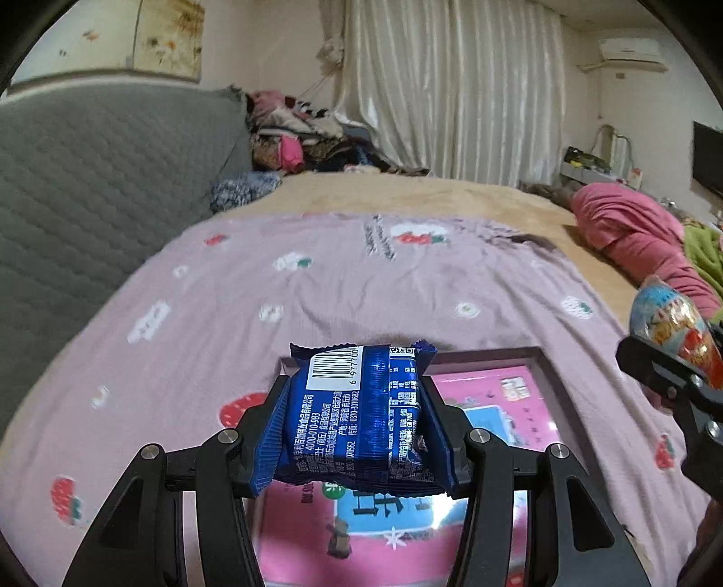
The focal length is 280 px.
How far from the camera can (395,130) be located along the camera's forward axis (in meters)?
1.973

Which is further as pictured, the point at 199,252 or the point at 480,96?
the point at 480,96

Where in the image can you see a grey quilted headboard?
(91, 190)

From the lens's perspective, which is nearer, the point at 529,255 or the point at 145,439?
the point at 145,439

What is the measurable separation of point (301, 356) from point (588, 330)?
439 millimetres

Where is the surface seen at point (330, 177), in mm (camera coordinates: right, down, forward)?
(-128, -637, 1244)

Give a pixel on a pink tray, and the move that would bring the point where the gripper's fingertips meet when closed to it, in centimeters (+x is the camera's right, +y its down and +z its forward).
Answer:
[497,393], offset (15.2, 5.6, 13.5)

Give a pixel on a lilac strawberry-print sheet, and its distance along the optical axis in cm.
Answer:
(339, 289), 41.1 cm

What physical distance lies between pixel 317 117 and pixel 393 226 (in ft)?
5.904

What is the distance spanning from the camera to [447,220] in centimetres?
69.9

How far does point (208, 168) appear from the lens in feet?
2.890

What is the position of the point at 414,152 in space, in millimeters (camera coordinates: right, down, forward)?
(493, -1349, 2103)

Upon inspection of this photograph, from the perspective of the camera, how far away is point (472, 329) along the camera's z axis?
34.0cm

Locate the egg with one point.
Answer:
[668,323]

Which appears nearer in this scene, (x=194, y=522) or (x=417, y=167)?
(x=194, y=522)

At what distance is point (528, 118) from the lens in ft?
5.955

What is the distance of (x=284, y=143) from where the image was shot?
1.347 m

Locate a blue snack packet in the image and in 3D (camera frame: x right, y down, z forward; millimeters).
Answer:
[356, 420], at (0, 39, 92)

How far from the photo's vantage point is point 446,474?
65 mm

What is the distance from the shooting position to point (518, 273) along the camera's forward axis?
1.496 ft

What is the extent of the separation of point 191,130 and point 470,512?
3.948ft

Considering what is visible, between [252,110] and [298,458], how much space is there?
1853 millimetres
